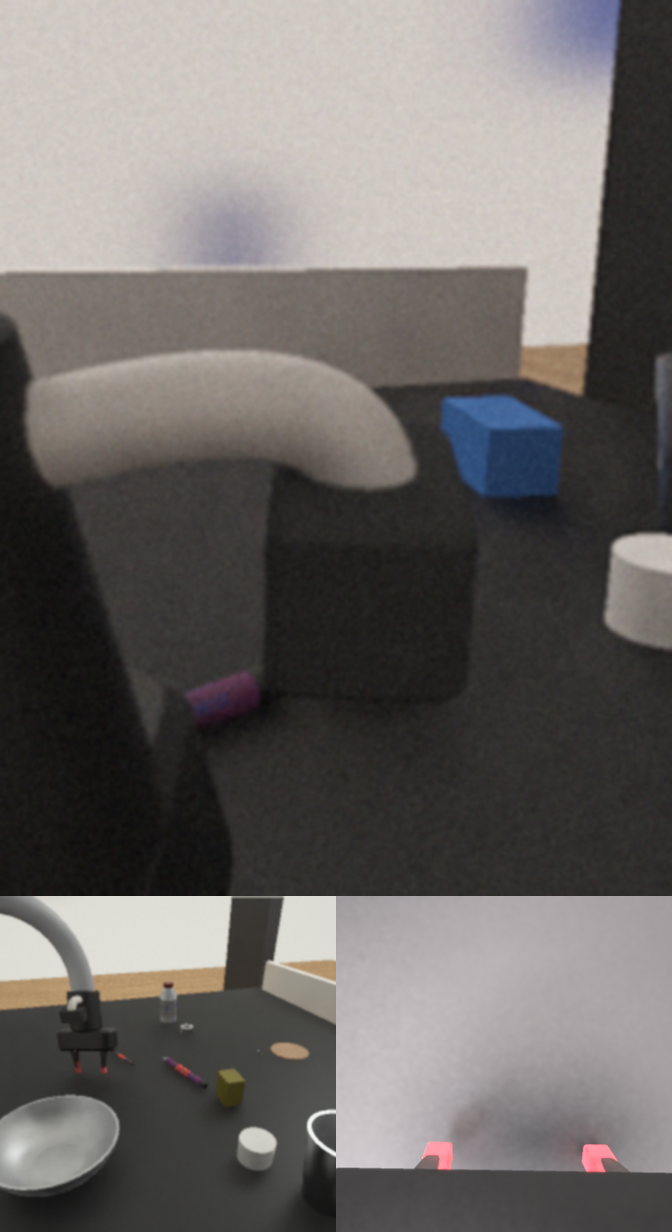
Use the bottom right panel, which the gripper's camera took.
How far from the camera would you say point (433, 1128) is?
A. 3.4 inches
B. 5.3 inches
B. 5.3 inches
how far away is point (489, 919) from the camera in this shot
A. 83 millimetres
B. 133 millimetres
B. 133 millimetres
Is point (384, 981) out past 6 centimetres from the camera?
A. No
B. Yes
B. Yes
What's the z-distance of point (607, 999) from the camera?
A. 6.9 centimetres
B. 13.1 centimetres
B. 13.1 centimetres
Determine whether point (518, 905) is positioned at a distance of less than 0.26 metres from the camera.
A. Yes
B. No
A. Yes
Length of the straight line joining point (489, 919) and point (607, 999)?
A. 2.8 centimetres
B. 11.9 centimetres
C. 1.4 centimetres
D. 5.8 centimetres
D. 5.8 centimetres
